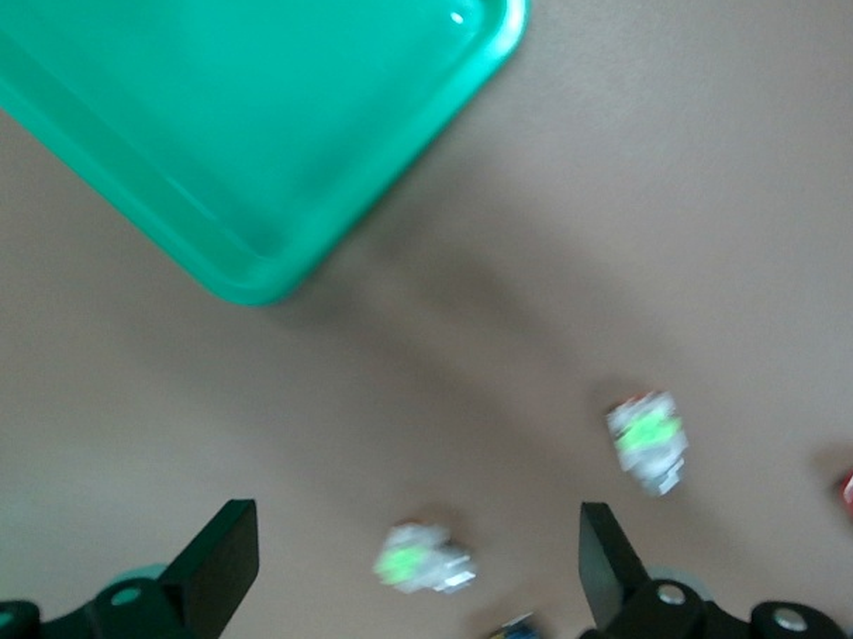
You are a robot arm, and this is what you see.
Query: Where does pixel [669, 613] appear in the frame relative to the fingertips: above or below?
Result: Below
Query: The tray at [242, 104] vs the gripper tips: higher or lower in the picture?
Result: Higher
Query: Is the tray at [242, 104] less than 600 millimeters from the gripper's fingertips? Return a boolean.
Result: True
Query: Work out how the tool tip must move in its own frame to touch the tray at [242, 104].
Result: Left: 121 millimeters, up: 171 millimeters, forward: 186 millimeters
